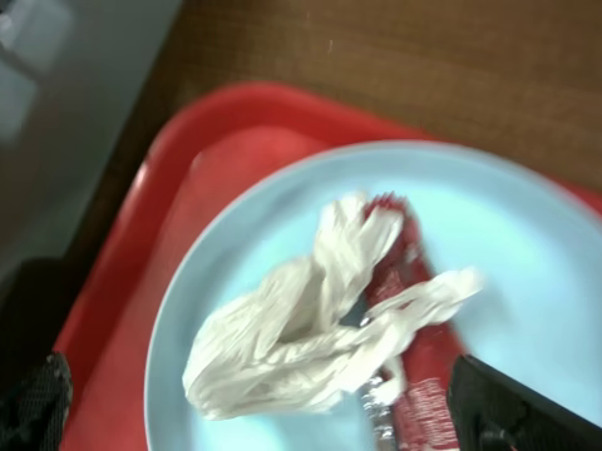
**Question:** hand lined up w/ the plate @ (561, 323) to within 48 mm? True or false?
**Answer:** false

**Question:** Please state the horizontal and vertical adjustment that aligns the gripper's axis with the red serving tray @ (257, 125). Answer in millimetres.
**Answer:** 1 mm to the left, 35 mm up

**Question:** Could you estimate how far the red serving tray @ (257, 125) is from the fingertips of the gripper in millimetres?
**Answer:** 120 mm

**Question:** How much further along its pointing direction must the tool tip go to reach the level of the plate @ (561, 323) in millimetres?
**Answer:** 47 mm

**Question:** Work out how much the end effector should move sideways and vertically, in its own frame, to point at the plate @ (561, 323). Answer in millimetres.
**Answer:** 110 mm to the right, 22 mm down

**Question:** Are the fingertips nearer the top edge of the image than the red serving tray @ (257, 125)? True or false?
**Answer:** false

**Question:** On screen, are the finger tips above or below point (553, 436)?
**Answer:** above

